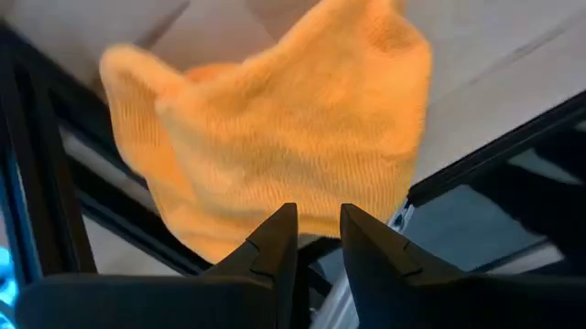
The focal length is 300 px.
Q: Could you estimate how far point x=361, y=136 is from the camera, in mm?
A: I'd estimate 129 mm.
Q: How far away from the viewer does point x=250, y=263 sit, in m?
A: Its depth is about 0.062 m.
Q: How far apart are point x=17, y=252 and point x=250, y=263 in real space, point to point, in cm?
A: The distance is about 12.0 cm.
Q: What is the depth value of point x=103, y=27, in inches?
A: The camera is 6.3 in from point x=103, y=27.
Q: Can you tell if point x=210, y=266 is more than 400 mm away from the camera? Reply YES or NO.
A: NO
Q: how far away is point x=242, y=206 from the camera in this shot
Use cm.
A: 14.6 cm, roughly.
